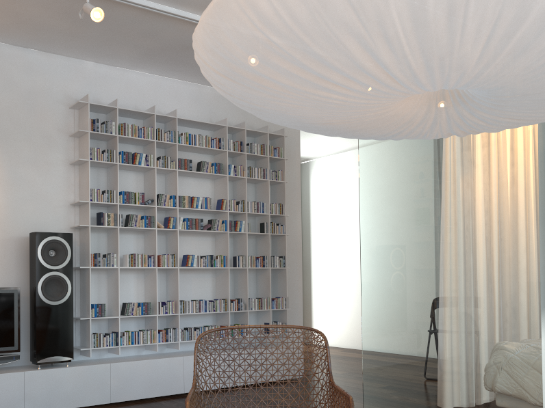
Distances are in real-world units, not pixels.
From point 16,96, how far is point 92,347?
202cm

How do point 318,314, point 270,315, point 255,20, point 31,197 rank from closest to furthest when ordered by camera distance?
point 255,20
point 31,197
point 270,315
point 318,314

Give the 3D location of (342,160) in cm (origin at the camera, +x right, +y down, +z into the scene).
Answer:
(99, -60, 866)

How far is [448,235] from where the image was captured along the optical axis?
3.19 meters

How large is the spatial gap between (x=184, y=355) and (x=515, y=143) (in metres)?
3.20

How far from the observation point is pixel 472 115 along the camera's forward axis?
1972 mm

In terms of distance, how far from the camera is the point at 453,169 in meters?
3.20

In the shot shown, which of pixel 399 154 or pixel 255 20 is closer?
pixel 255 20

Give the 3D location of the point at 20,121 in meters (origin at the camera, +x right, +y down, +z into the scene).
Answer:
(-1.94, -0.63, 4.73)

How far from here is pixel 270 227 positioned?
19.0ft

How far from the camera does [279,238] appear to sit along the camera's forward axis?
5.98 m

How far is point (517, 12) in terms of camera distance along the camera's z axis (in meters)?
1.32

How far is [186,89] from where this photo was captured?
5.67m

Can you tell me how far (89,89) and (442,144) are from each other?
309 centimetres

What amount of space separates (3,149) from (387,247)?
300cm

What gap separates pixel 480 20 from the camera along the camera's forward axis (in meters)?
1.34

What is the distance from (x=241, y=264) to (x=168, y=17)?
2.25 metres

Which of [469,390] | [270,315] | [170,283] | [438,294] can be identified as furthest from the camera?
[270,315]

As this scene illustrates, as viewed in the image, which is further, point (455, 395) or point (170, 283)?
point (170, 283)

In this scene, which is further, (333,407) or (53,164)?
(53,164)

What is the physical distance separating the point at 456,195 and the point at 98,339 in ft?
9.74

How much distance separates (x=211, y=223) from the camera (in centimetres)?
544

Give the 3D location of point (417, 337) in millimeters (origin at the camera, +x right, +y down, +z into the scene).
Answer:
(797, 737, 3288)
